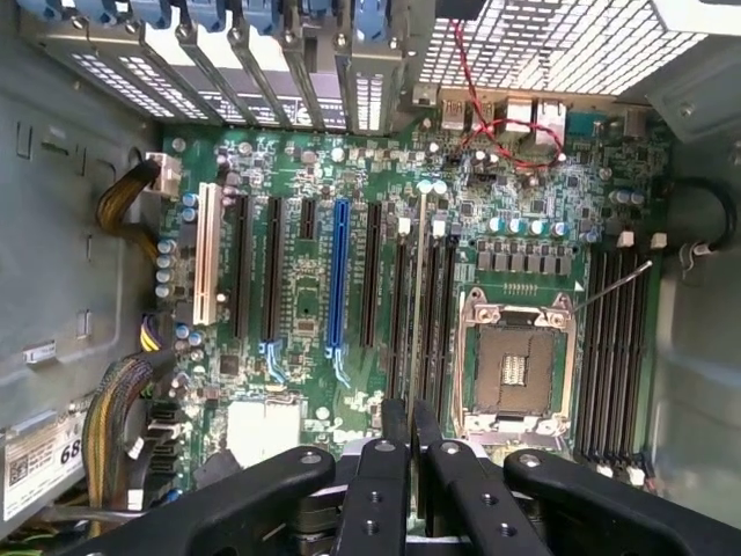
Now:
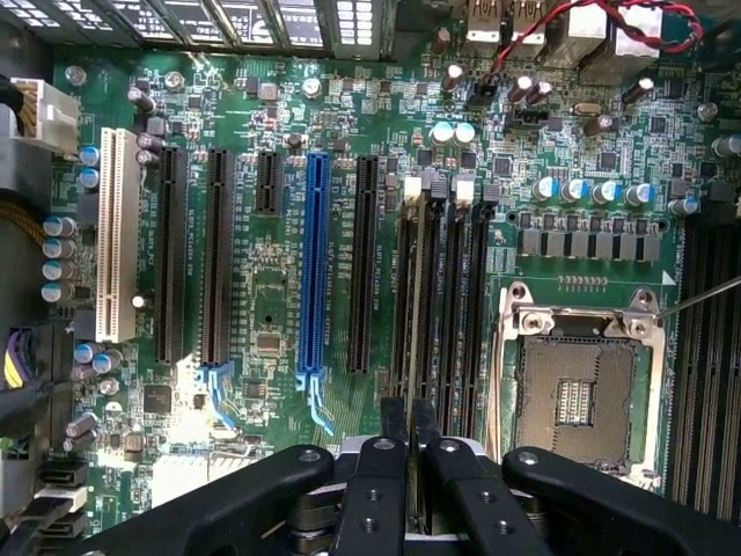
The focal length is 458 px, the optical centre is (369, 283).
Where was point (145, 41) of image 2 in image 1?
[225, 121]
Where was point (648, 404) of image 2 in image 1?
[565, 372]
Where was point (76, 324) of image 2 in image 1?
[177, 312]
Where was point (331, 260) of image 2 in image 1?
[349, 271]
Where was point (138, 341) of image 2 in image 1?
[216, 324]
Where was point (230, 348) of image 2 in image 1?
[280, 330]
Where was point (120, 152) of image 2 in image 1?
[212, 199]
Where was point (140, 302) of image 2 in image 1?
[222, 298]
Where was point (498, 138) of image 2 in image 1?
[463, 189]
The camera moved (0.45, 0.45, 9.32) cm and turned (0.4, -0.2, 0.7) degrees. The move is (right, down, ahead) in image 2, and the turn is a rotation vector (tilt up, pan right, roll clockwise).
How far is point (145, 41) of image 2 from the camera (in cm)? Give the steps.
Match in image 1: (225, 121)
Lens distortion: small
Corrected for the turn = (225, 121) rotated by (-0.4, 0.2, -0.7) degrees = (225, 127)
Disparity in y = 127 - 41 = 86 px
Pixels from centre = 127 - 283 = -156 px
Depth = (focal length * move down - pixels from centre * move ahead) / disparity = (458 * 0.45 - (-156) * 9.32) / 86 = (206.1 - (-1453.92)) / 86 = 1660.02 / 86 = 19.3 cm
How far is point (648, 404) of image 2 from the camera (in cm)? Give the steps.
Match in image 1: (565, 372)
Lens distortion: small
Corrected for the turn = (565, 372) rotated by (-0.4, 0.2, -0.7) degrees = (568, 373)
Disparity in x = 568 - 648 = -80 px
Pixels from centre = 568 - 369 = 199 px
Depth = (focal length * move right - pixels from centre * move ahead) / disparity = (458 * 0.45 - 199 * 9.32) / (-80) = (206.1 - 1854.68) / (-80) = -1648.58 / (-80) = 20.6 cm
